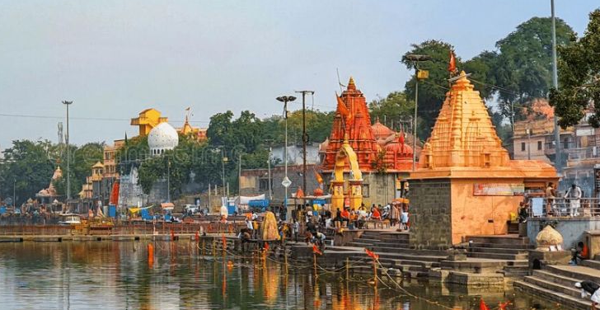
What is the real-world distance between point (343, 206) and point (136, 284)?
16.7 meters

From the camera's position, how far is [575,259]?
2990cm

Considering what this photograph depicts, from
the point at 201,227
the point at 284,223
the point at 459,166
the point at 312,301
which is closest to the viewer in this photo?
the point at 312,301

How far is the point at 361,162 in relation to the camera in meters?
60.5

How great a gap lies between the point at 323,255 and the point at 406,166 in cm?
2318

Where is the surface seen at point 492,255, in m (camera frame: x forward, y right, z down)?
(32.64, 5.93, 3.09)

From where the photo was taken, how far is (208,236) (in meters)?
63.0

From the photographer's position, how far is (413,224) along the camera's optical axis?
3589 cm

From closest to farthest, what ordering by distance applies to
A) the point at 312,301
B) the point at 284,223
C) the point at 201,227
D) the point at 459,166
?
the point at 312,301 < the point at 459,166 < the point at 284,223 < the point at 201,227

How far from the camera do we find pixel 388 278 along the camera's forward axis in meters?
33.5

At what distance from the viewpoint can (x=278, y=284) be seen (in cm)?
3470

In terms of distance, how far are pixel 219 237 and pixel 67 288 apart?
2588cm

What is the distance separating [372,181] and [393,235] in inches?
835

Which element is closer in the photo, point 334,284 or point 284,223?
point 334,284

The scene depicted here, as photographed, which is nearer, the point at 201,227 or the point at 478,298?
the point at 478,298

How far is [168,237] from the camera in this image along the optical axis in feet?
230

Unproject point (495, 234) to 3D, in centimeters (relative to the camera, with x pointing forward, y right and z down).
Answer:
(3492, 646, 262)

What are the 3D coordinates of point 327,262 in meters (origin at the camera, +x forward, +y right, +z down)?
(38.56, 1.01, 3.92)

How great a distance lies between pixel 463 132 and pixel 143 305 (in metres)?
12.9

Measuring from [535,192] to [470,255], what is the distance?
389 centimetres

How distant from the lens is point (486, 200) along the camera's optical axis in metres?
35.0

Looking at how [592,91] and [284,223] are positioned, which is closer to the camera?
[592,91]

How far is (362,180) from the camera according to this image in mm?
54666
